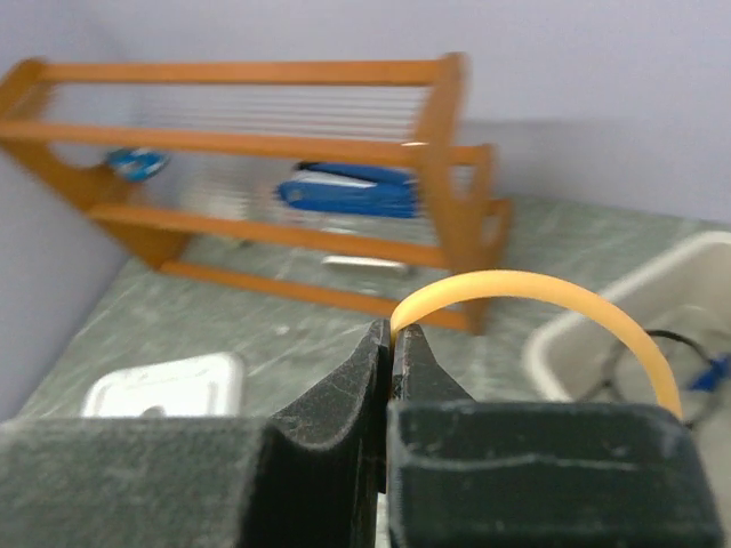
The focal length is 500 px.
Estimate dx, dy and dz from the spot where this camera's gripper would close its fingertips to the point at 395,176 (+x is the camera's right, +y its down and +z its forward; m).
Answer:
(0.020, -0.114, 0.336)

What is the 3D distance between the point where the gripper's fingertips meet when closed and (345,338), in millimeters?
478

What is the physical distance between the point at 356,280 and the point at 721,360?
42.0 cm

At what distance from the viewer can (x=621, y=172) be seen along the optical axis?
0.549 metres

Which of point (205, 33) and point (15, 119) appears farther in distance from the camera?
point (205, 33)

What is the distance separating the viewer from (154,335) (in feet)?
2.368

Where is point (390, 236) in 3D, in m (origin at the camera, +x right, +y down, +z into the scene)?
(0.026, -0.037, 0.496)

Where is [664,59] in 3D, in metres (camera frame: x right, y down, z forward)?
(0.269, -0.194, 0.417)

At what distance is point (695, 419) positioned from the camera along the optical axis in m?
0.444

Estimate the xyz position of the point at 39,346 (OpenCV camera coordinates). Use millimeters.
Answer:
(-457, 102, 746)

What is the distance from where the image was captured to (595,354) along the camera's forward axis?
464 mm

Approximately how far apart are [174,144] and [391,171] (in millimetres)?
196

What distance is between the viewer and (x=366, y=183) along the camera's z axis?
19.43 inches

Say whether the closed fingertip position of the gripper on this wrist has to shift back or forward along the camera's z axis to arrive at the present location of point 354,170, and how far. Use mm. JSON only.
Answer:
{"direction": "forward", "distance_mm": 359}

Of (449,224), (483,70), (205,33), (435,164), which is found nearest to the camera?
(435,164)

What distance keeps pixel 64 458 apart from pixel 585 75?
534 mm

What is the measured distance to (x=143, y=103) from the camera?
0.627 metres

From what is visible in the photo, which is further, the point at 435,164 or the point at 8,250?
the point at 8,250

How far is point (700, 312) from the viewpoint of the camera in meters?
0.466

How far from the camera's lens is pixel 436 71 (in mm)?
354

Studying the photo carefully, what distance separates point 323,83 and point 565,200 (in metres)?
0.363

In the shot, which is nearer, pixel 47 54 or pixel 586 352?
pixel 586 352

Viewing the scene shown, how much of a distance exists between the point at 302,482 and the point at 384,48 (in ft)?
1.862

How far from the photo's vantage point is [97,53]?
74.4cm

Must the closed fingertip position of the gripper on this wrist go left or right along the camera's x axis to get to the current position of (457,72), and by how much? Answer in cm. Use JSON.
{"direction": "right", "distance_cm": 5.9}

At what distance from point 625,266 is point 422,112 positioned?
358 millimetres

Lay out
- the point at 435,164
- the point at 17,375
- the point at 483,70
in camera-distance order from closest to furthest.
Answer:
the point at 435,164
the point at 483,70
the point at 17,375
